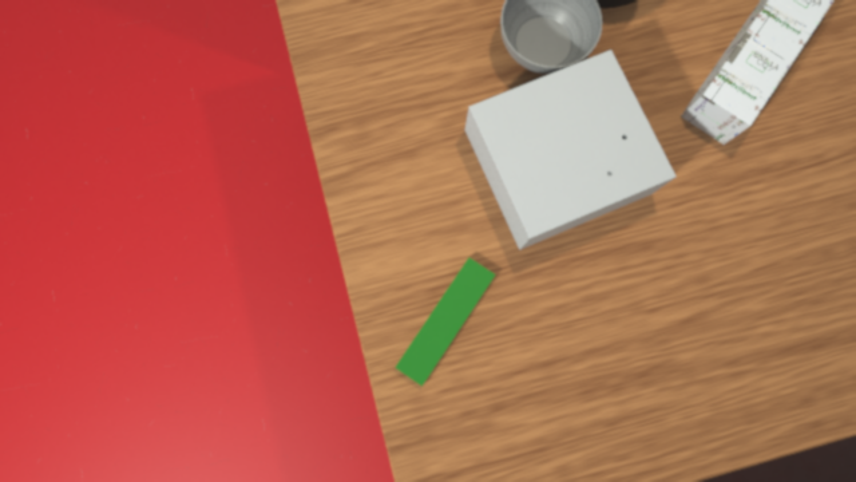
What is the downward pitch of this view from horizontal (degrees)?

around 80 deg

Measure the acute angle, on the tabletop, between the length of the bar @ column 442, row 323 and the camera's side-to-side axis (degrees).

around 56 deg

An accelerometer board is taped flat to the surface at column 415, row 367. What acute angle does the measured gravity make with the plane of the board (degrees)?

around 90 deg

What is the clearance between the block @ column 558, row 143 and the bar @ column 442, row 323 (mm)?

around 36 mm

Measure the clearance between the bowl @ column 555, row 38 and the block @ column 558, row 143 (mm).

around 5 mm

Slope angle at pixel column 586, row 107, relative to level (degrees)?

around 0 deg

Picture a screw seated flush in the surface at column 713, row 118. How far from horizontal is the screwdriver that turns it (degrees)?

around 0 deg

